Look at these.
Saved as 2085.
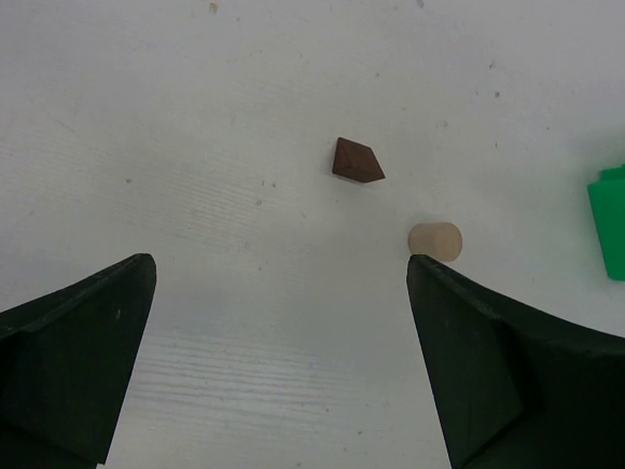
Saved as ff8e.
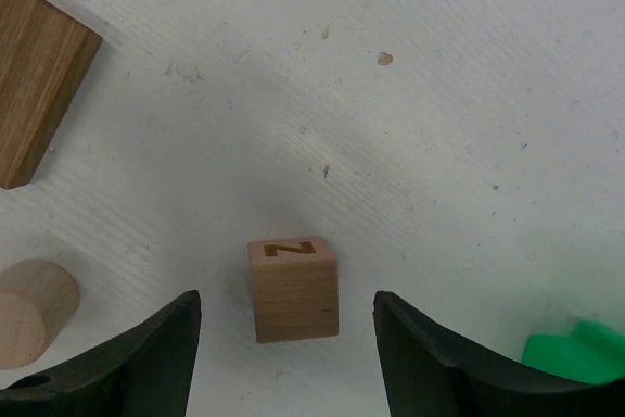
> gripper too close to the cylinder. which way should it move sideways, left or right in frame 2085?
Left
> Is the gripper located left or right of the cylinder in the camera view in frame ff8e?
Right
